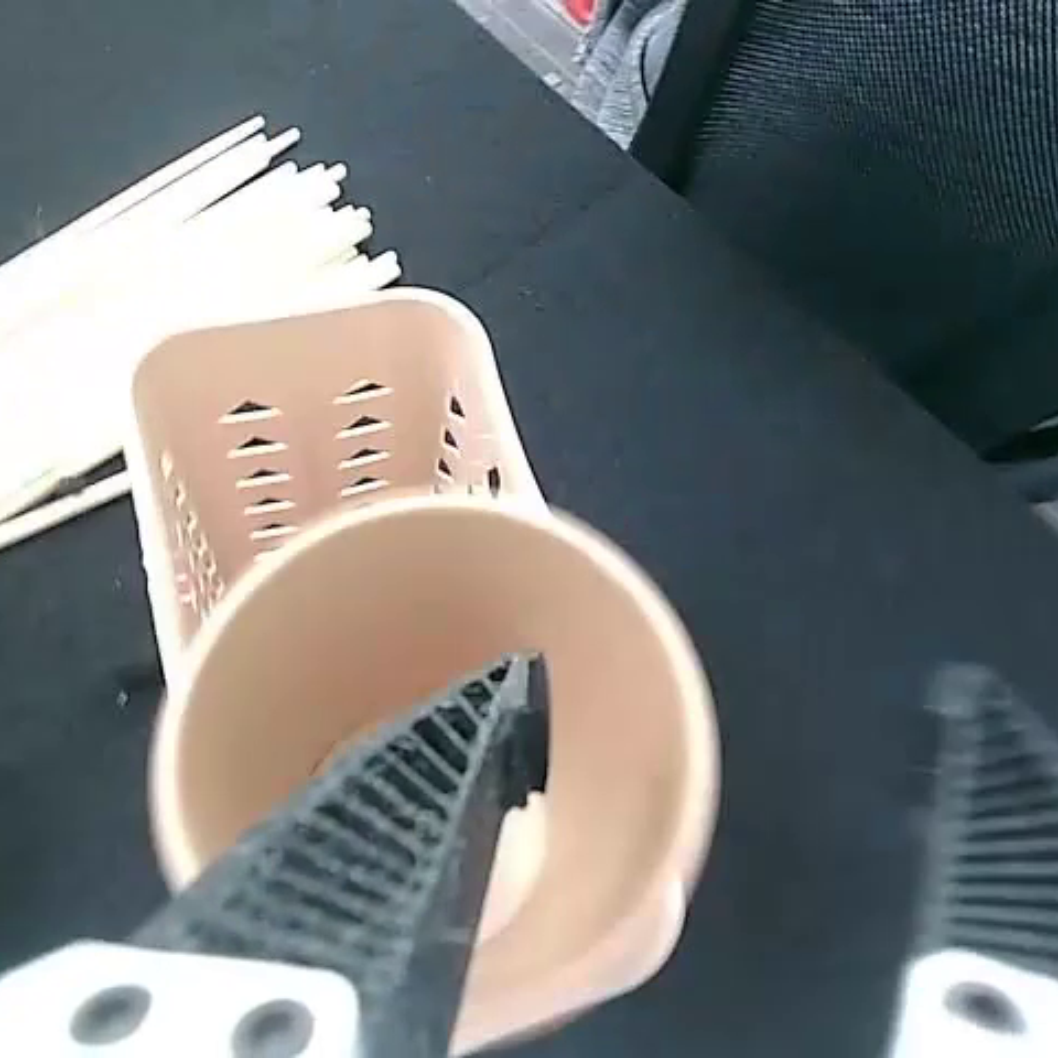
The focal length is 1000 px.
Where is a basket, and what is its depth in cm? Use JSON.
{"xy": [294, 417], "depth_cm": 24.6}
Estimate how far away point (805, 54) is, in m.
0.508
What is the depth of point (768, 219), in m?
0.602
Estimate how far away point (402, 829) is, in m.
0.097
